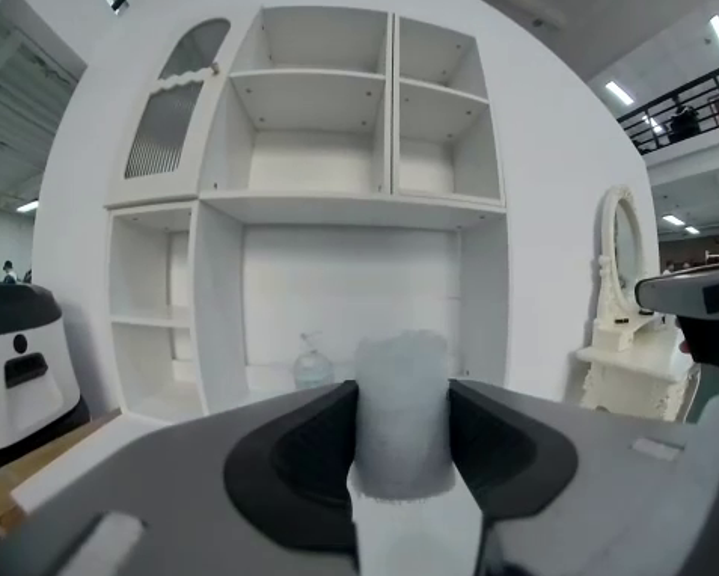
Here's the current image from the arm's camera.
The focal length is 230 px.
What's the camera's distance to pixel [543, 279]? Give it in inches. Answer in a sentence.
Measured from the camera, pixel [543, 279] is 28.4 inches away.
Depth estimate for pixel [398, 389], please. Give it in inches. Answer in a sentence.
From where the picture was taken, pixel [398, 389] is about 3.1 inches away.
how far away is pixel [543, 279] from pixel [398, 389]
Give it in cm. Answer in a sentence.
distance from pixel [398, 389] to pixel [543, 279] is roughly 96.1 centimetres
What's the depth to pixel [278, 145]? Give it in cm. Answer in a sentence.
From the viewpoint of this photo, pixel [278, 145] is 63.4 centimetres away.
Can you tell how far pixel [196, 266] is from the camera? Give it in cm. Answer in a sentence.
Pixel [196, 266] has a depth from the camera of 42.1 centimetres.
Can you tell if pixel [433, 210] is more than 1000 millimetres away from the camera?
No.
